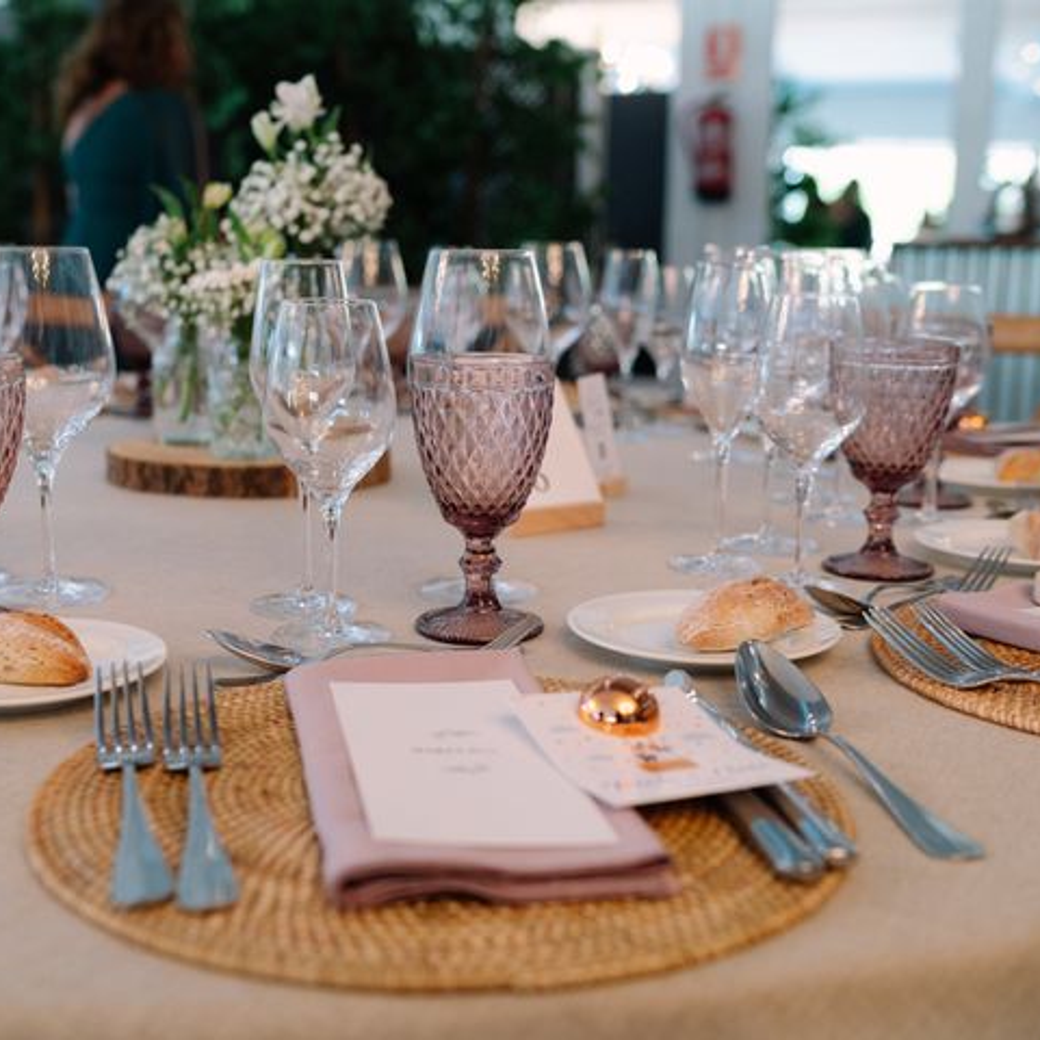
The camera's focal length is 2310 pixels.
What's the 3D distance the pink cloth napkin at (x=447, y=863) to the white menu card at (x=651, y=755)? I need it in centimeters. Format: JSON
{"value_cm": 15.7}
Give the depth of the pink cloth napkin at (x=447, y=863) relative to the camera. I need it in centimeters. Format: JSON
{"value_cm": 100.7}
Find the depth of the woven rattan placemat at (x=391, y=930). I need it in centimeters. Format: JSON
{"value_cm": 98.7}
